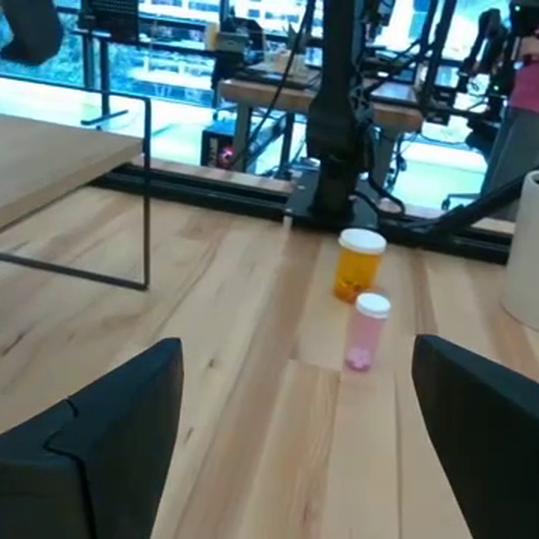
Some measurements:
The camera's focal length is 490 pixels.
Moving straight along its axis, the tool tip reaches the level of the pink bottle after 25.0 centimetres.
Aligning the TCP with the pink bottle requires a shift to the right.
